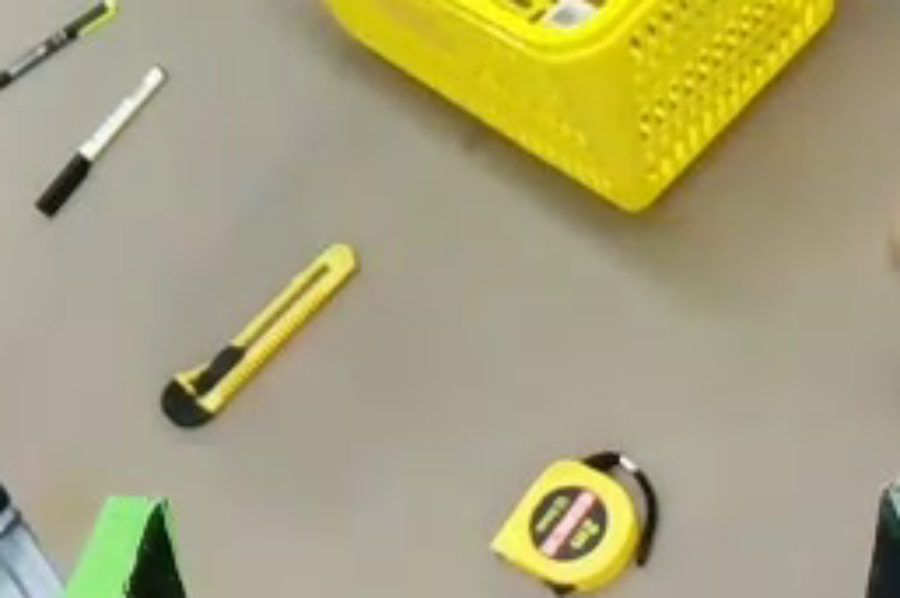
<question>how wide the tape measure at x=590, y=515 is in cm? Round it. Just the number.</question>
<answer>7</answer>
